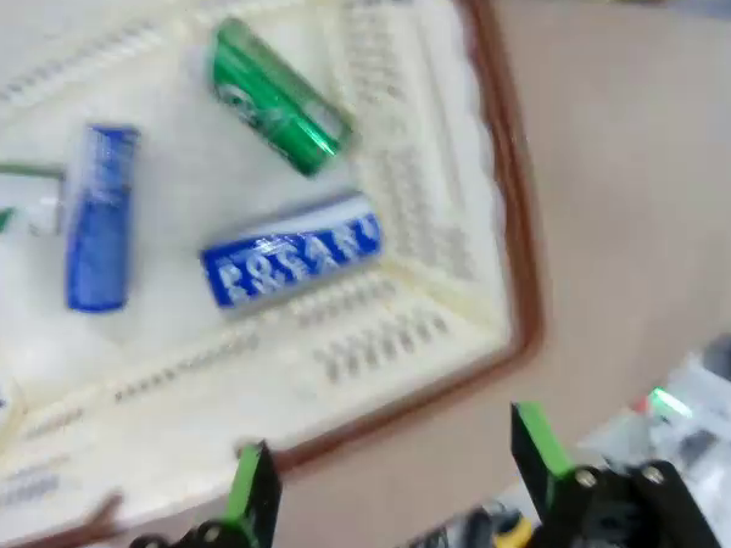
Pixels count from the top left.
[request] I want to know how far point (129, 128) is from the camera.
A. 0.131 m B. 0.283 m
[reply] B. 0.283 m
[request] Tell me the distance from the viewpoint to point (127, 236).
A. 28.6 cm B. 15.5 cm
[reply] A. 28.6 cm
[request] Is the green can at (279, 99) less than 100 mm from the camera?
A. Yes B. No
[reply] B. No
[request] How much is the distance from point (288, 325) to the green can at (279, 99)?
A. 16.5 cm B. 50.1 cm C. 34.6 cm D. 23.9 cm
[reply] A. 16.5 cm
